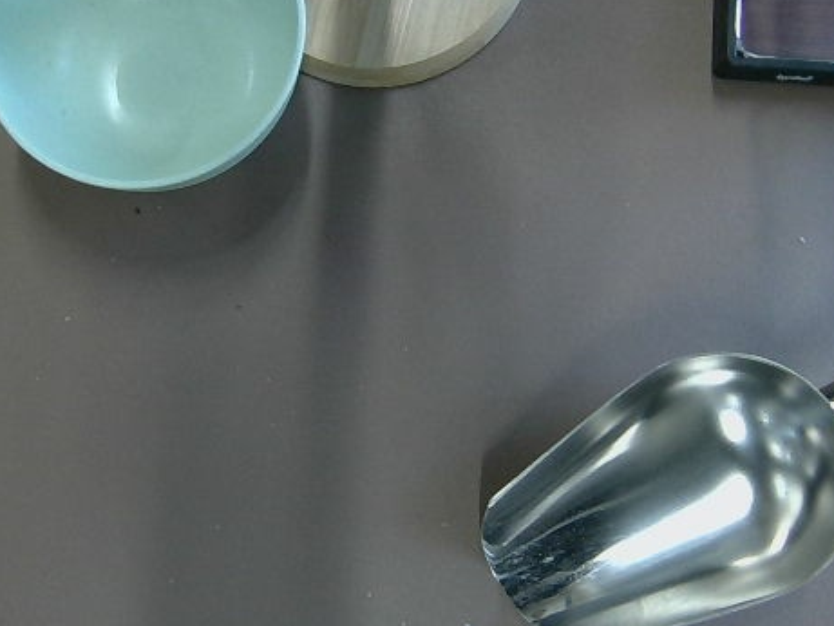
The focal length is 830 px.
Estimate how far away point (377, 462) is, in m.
0.395
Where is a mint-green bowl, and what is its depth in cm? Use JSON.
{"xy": [142, 20], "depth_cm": 42.6}
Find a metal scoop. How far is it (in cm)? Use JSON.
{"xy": [753, 493], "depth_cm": 33.6}
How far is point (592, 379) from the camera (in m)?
0.398
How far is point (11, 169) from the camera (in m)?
0.427
